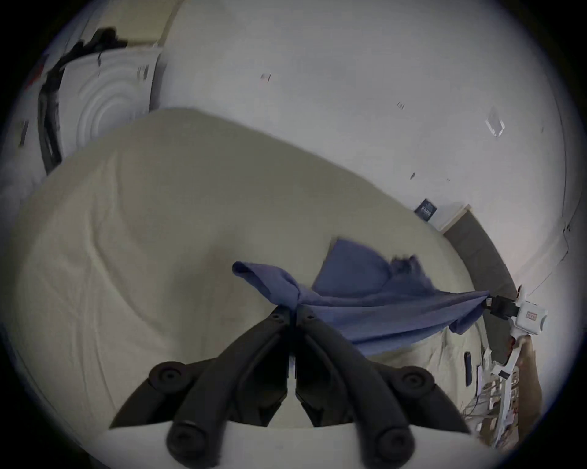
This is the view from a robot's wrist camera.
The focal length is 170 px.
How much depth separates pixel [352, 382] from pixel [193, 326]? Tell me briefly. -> In this image, pixel [193, 326] is behind pixel [352, 382] by roughly 12.7 cm.
